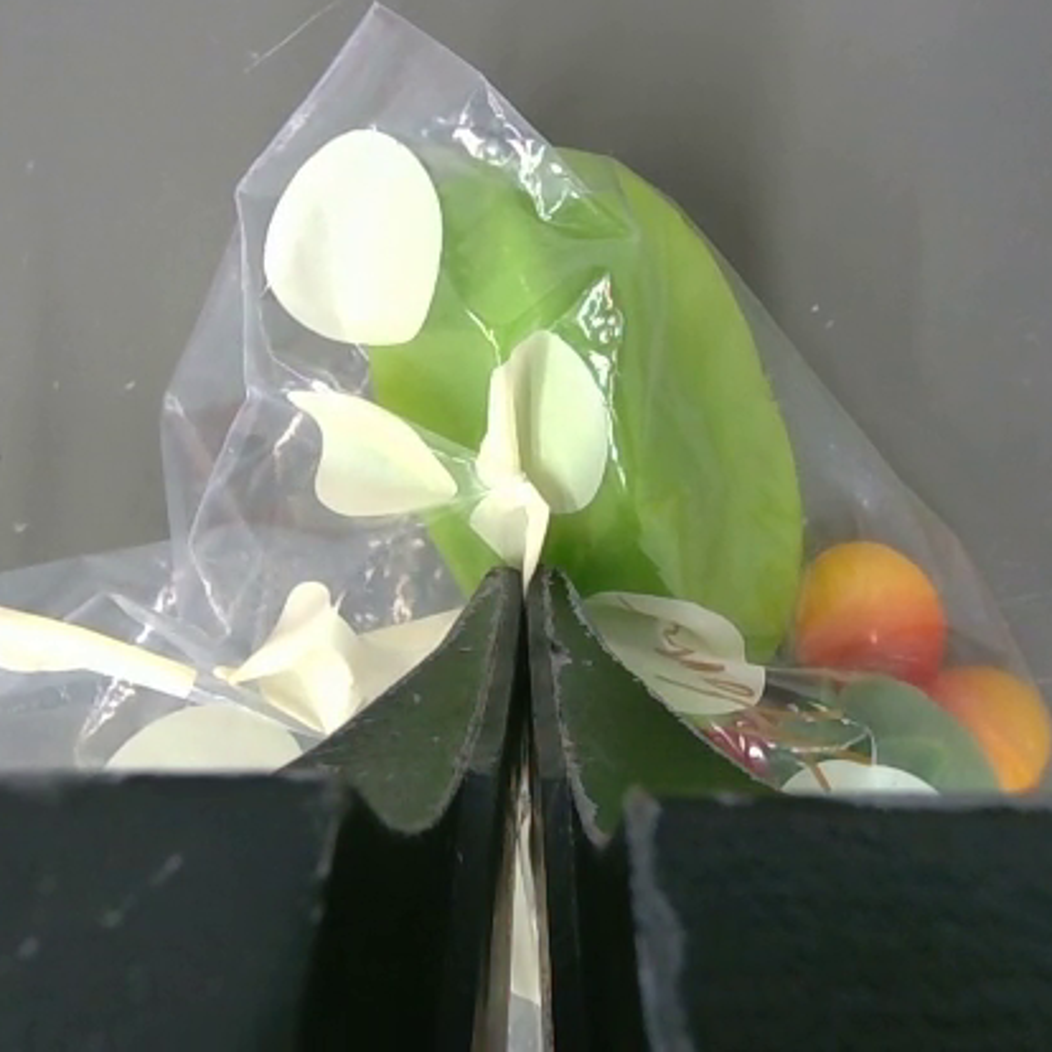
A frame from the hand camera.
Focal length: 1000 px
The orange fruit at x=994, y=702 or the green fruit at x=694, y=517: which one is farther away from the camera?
the orange fruit
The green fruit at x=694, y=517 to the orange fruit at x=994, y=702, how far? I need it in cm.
7.4 cm
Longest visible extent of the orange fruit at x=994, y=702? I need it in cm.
2.2 cm
